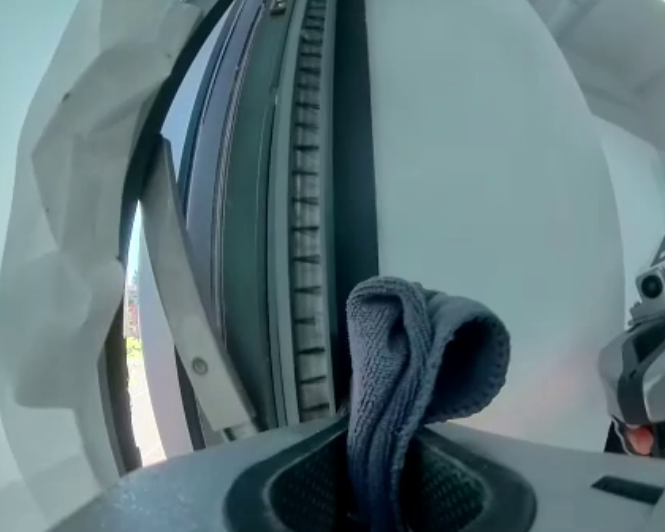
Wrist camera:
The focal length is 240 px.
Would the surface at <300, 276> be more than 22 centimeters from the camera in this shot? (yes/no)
No.
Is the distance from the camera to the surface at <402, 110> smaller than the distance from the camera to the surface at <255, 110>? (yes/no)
No.
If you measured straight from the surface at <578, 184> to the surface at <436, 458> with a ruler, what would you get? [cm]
23.2
